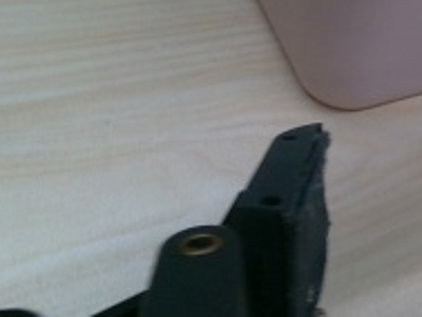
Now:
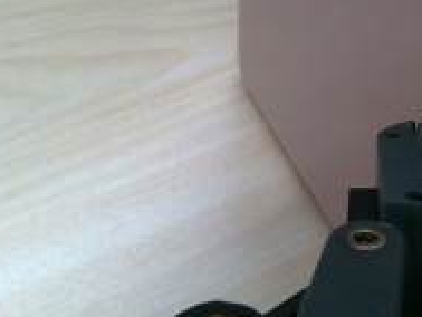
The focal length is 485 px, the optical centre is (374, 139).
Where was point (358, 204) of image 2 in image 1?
on the gripper
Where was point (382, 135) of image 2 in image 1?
moved
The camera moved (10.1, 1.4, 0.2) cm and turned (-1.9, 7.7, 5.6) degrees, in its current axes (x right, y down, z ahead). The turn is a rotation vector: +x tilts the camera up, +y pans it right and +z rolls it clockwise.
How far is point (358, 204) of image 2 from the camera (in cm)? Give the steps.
Match in image 1: it moves with the camera, so can't triangulate
Depth by eye ≈ 9.3 cm
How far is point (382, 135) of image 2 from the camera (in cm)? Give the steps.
Match in image 1: it moved, so can't triangulate
Depth by eye ≈ 10.1 cm
